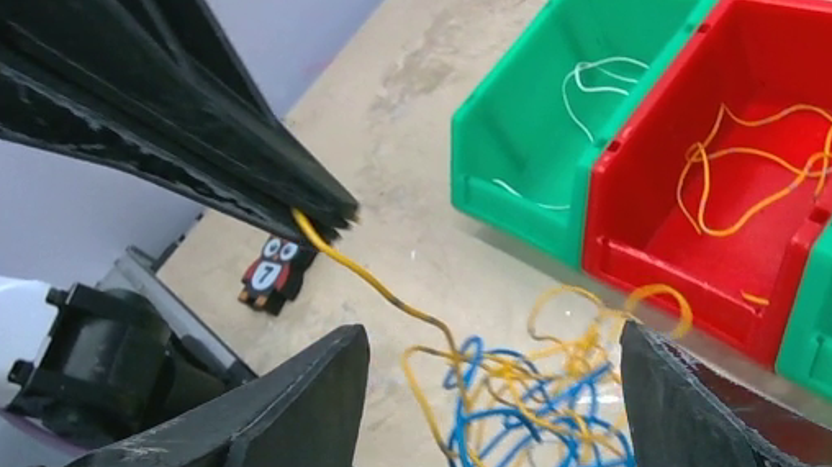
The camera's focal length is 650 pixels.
- Looking at this photo's reflection in a mirror, which side of the picture is the red plastic bin at (765,54) on, left or right?
= left
- Is a small leftward camera yaw a good way to centre the red plastic bin at (765,54)?
= no
